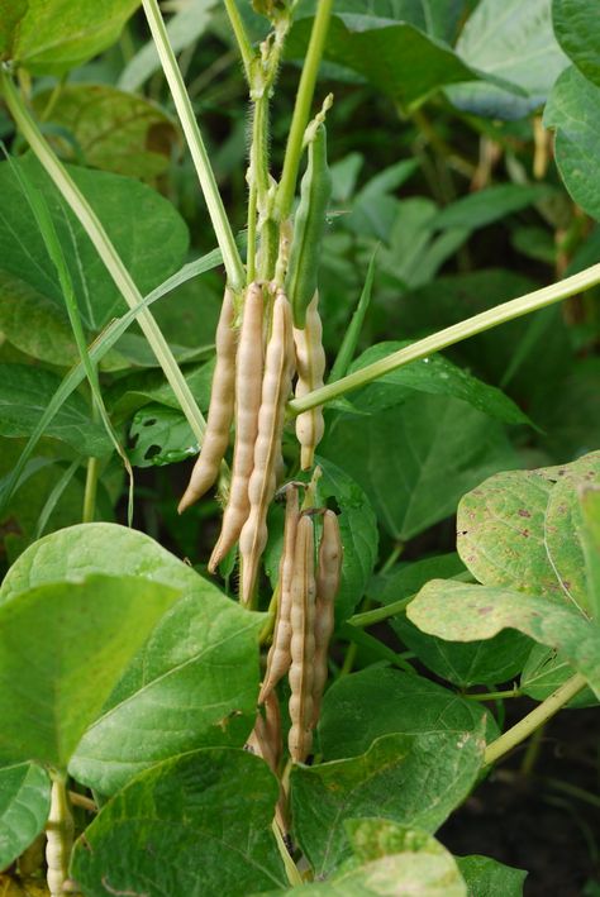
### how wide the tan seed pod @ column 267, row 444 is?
about 0.7 cm

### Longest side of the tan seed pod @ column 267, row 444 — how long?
about 8.8 cm

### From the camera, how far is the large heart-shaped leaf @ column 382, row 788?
about 47.7 cm

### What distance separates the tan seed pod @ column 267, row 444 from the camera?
about 48.5 cm

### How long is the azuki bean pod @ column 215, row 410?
about 6.7 cm

